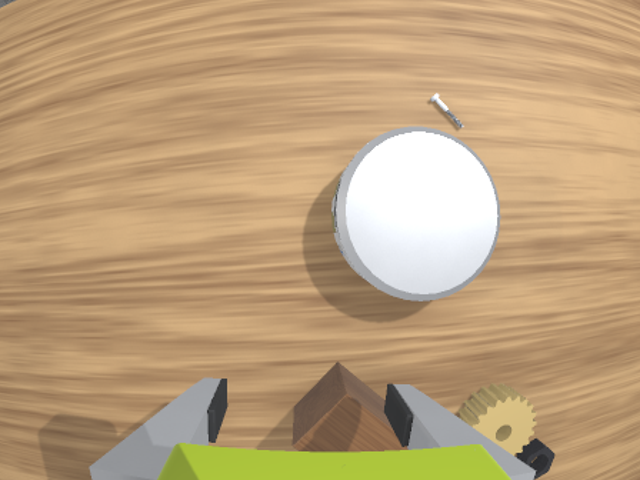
To center on the gear, the arm must translate right.
The lateral move that lines the hand up with the bolt is 8.2cm right.
In the gripper's own frame, the can's up/down displacement from the approach line is 7.1cm up.
The nut is located 20.8cm from the end effector's fingertips.
Between the surface at column 587, row 106 and the block, the end-of-arm tool is nearest to the block.
